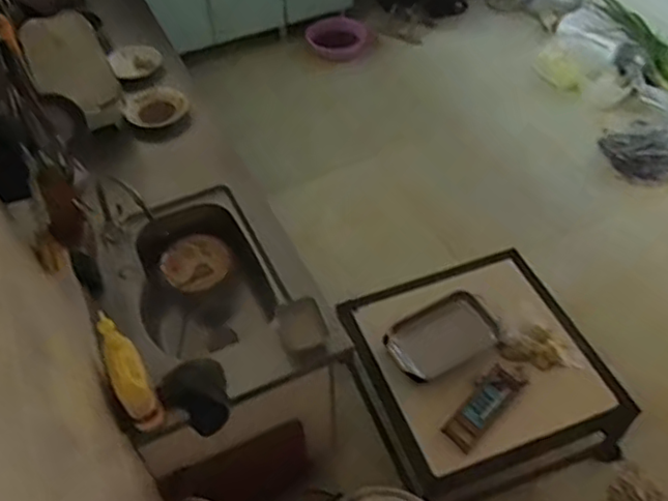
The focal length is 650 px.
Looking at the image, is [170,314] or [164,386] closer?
[164,386]

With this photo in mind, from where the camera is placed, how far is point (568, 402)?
1908 millimetres

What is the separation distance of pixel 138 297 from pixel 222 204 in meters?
0.351

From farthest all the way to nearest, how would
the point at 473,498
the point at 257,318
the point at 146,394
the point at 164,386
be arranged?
1. the point at 473,498
2. the point at 257,318
3. the point at 164,386
4. the point at 146,394

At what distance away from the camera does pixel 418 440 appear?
1843 mm

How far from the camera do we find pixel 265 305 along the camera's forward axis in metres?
1.750

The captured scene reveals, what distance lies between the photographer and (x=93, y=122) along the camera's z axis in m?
2.069

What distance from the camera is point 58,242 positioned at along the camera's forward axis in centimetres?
109.4

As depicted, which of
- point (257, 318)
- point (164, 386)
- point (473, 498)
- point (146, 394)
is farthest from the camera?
point (473, 498)

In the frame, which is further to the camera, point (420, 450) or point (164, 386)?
point (420, 450)

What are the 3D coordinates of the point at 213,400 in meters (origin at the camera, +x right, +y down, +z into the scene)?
(-0.269, 0.334, 1.433)

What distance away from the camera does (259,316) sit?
175.3 centimetres

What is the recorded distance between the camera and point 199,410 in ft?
4.674

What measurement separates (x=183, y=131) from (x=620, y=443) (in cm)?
170.9

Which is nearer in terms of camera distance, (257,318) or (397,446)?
(257,318)

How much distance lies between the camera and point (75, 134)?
1501 millimetres

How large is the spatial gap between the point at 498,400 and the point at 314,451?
0.558 m

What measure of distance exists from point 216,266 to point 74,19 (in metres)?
0.896

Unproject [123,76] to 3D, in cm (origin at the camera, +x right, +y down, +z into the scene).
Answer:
(-76.9, -63.8, 233.4)

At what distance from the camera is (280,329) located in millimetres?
1488

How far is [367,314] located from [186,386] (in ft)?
2.533

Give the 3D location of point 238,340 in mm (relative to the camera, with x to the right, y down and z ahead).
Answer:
(-257, 242, 1732)

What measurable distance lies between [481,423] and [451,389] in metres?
0.126
